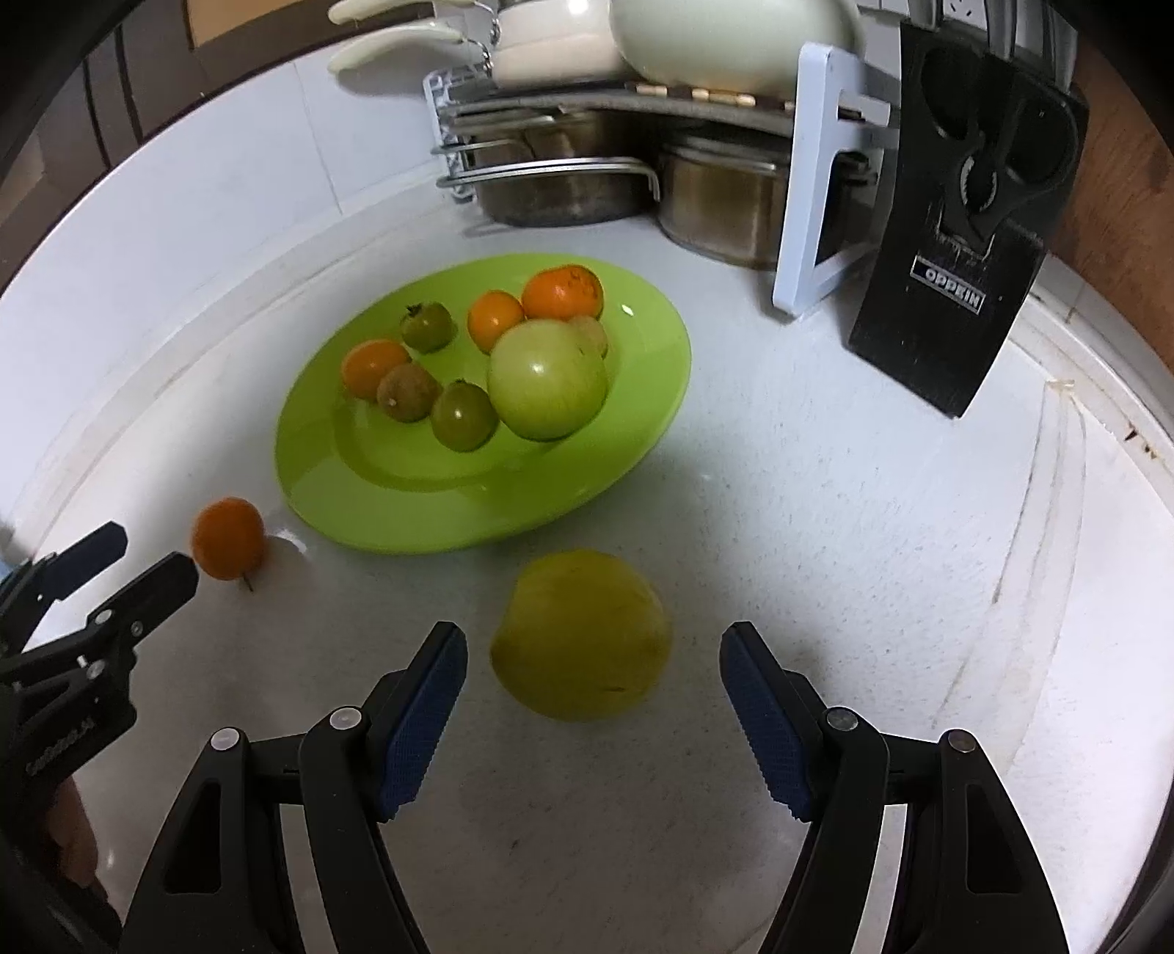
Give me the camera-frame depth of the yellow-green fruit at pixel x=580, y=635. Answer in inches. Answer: Maybe 4.2 in.
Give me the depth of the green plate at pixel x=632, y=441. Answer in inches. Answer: Maybe 6.7 in.
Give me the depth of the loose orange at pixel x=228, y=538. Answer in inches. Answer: Maybe 5.9 in.
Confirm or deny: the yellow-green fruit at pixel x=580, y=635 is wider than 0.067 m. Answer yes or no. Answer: no
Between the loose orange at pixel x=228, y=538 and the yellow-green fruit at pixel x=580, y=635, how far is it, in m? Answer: About 0.163 m, straight-line.
